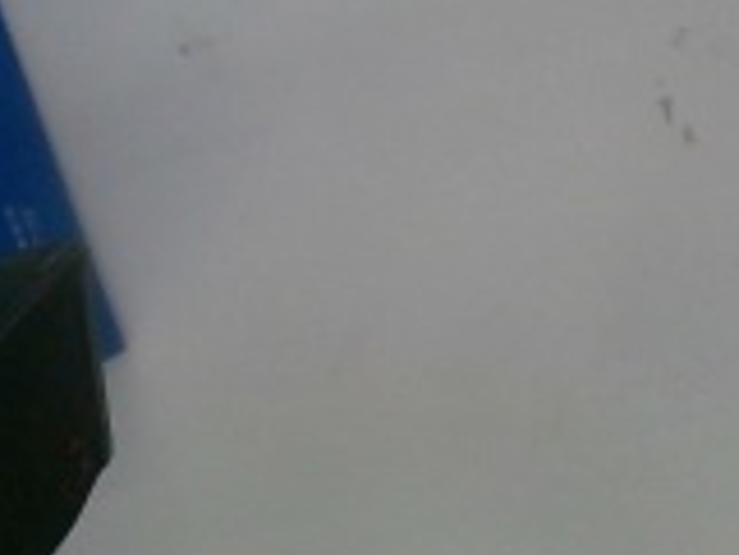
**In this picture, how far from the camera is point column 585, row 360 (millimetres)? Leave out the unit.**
299

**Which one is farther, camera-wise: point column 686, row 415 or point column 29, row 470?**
point column 686, row 415

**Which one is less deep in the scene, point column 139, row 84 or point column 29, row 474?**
point column 29, row 474

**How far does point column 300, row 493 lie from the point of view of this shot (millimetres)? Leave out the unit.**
323

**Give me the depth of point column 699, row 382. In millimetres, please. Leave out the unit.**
294

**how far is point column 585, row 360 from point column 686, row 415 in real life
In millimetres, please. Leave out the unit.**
35

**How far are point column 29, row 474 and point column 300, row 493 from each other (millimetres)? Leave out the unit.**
240

